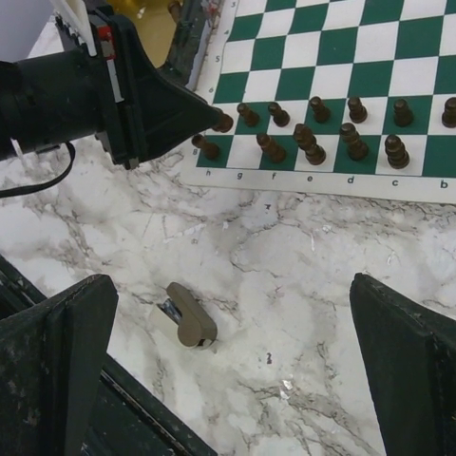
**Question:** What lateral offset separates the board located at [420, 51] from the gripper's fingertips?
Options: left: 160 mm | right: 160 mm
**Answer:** right: 160 mm

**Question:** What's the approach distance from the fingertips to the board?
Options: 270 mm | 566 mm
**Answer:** 270 mm

